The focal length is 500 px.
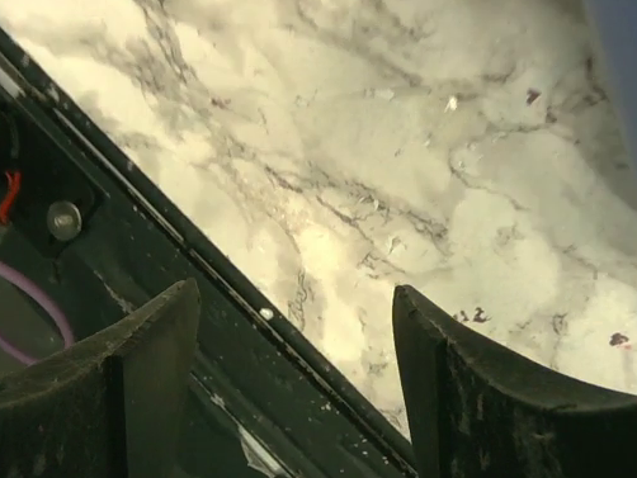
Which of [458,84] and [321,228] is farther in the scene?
[321,228]

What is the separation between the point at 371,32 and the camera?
1.023ft

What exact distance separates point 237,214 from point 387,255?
107 millimetres

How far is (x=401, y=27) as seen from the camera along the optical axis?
30.7 centimetres

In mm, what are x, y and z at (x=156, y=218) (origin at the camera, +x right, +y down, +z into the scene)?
(-118, -15, 360)

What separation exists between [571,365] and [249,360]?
20.9 cm

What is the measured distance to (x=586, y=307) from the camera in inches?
11.72

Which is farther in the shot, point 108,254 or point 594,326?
point 108,254

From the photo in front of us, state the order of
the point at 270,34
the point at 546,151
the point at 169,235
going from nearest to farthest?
the point at 546,151, the point at 270,34, the point at 169,235

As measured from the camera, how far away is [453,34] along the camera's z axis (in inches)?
11.83

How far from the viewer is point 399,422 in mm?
332

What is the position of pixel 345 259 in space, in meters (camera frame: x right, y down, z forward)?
(0.018, 0.013, 0.330)

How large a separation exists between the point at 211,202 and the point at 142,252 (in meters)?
0.067

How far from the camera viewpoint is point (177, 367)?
128 mm

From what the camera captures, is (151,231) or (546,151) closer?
(546,151)

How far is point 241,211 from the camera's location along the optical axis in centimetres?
34.4

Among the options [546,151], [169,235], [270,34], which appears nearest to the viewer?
[546,151]

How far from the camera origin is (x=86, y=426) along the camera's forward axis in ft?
0.257

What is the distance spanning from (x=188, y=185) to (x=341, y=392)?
179mm

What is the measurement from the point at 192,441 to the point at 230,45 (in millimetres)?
287

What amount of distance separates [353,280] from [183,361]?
0.206m

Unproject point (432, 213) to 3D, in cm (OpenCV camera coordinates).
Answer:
(7.1, -1.6, 31.4)

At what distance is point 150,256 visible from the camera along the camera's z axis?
363 millimetres
